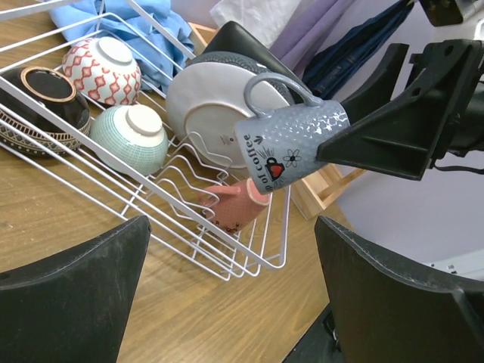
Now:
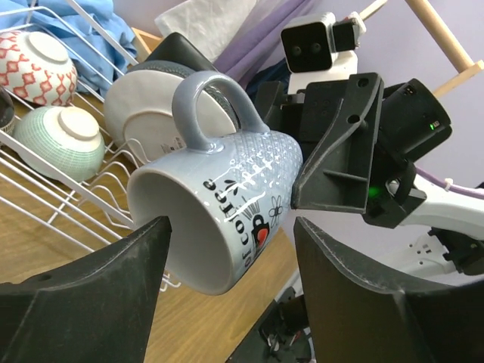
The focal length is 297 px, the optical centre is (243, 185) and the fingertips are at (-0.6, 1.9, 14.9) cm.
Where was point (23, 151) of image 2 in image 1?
[98, 149]
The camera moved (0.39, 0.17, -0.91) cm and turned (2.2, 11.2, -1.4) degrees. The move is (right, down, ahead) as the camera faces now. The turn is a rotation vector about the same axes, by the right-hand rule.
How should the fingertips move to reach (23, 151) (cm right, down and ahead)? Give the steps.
Same point in image 1: (98, 149)
Lens distortion: small
Corrected for the turn = (98, 149) rotated by (-2.2, -11.2, 1.4) degrees = (19, 152)
Parallax in x = 19 - 23 = -4 px, too small to triangulate
Estimated depth: about 26.0 cm
Right of the camera: about -19.6 cm
Down from the camera: about -3.0 cm
Offset = (right, down, depth) - fingertips = (-19.6, -3.0, 26.0) - (-0.6, 1.9, 14.9) = (-19.0, -4.9, 11.1) cm
Between the fingers? no
